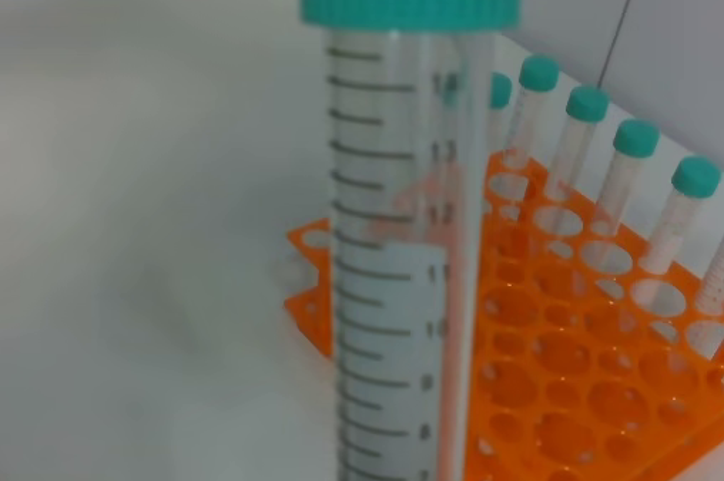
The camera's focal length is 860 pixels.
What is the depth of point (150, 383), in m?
0.433
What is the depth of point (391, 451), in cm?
9.9
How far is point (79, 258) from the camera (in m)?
0.490
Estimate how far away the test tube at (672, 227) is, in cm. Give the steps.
Actual size ~ 6.3 cm
Opposite edges: (650, 272), (706, 158)
Apparent size = sqrt((706 - 650)**2 + (272 - 158)**2) = 127 px
Depth = focal length * actual size / apparent size = 860 * 6.3 / 127 = 42.7 cm
